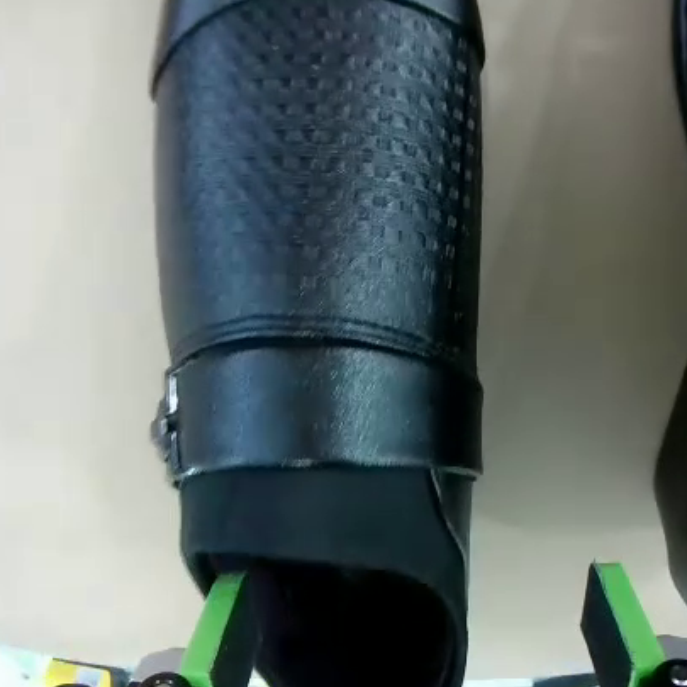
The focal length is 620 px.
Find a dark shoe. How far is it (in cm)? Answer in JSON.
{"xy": [319, 114], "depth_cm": 11.1}
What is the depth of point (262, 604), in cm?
14.4
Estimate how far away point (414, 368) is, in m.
0.119
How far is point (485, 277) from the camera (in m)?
0.186
